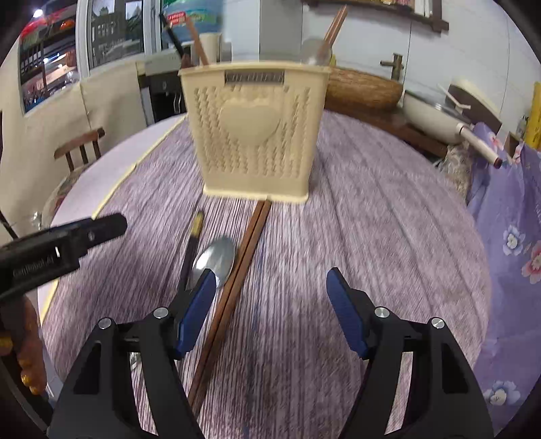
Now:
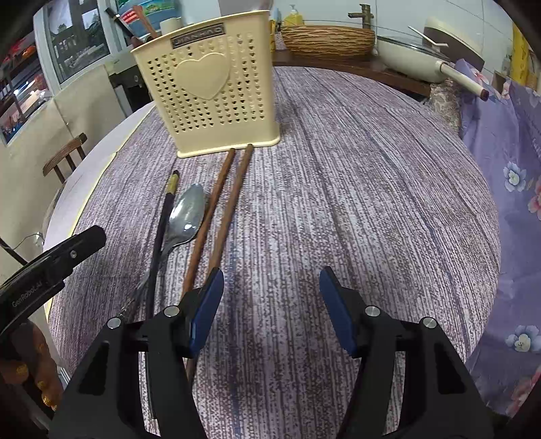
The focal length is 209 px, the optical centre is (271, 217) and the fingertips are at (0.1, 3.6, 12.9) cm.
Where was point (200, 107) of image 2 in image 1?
[239, 151]
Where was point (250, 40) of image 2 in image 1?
[307, 98]
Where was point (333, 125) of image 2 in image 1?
[358, 189]
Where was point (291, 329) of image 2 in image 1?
[304, 385]
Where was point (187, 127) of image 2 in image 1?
[221, 165]
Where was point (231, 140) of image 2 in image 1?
[261, 189]
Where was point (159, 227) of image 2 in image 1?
[182, 271]
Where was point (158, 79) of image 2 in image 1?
[201, 110]
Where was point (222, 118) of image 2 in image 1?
[259, 167]
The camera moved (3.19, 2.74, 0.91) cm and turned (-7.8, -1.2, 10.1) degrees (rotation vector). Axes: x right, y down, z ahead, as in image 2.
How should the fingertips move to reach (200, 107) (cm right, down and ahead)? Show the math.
In image 1: (239, 151)
Lens distortion: too large to triangulate
Estimated depth ≈ 19.0 cm
Right of the camera ≈ -7.5 cm
Down from the camera ≈ -11.7 cm
Offset = (right, down, depth) − fingertips = (-7.5, -11.7, 19.0) − (0.1, 3.6, 12.9) = (-7.6, -15.3, 6.1) cm
Would closing now pinch that exact spot? no
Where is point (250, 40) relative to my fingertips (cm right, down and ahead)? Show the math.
In image 1: (307, 98)
Lens distortion: too large to triangulate
Estimated depth ≈ 13.4 cm
Right of the camera ≈ -1.8 cm
Down from the camera ≈ -15.8 cm
Offset = (right, down, depth) − fingertips = (-1.8, -15.8, 13.4) − (0.1, 3.6, 12.9) = (-1.9, -19.4, 0.5) cm
Would closing now pinch that exact spot? no
